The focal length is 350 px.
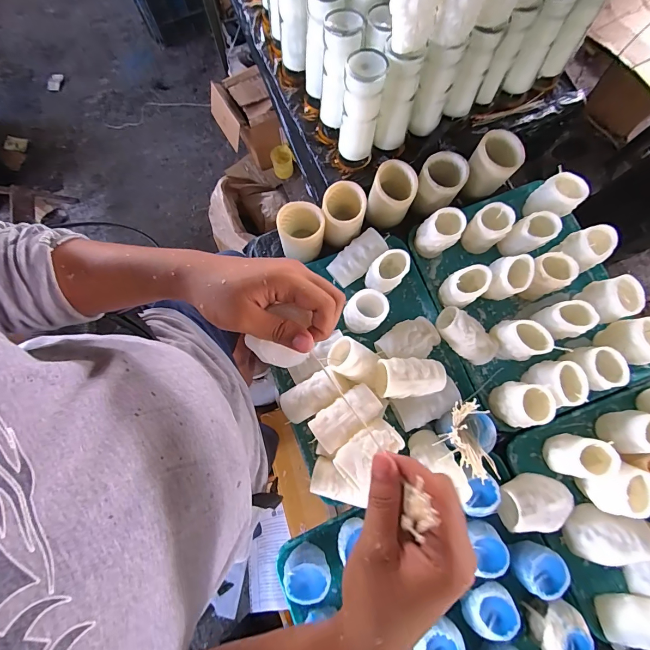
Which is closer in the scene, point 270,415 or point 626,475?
point 626,475

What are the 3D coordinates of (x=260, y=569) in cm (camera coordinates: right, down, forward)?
(-19.0, 70.0, 102.7)

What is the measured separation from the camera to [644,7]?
149.6cm

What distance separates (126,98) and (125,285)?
5.516ft

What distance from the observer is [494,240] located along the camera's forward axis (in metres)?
0.67

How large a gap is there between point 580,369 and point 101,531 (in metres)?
0.69

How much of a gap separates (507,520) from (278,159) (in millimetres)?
1112

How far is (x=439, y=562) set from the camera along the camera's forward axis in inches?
9.17

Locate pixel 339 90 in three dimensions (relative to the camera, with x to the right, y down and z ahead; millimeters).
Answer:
(24, -430, 639)

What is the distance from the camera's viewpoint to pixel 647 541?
0.58 meters

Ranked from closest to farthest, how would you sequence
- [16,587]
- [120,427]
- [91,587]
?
[16,587] < [91,587] < [120,427]

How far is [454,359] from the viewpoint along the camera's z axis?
693 millimetres

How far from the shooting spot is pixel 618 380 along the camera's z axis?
0.61m

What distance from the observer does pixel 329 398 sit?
60.7 cm

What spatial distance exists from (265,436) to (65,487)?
0.65 m

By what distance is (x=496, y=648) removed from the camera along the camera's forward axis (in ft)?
1.86

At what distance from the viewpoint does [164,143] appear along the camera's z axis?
1.47m

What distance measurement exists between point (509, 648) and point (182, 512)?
1.941ft

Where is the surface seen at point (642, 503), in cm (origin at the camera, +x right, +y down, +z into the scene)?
(47.5, 26.7, 55.9)

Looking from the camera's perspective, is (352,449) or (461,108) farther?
(461,108)

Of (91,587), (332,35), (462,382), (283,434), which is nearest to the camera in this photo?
(91,587)

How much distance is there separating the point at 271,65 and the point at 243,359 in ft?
2.41

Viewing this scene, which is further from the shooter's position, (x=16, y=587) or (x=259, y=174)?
(x=259, y=174)
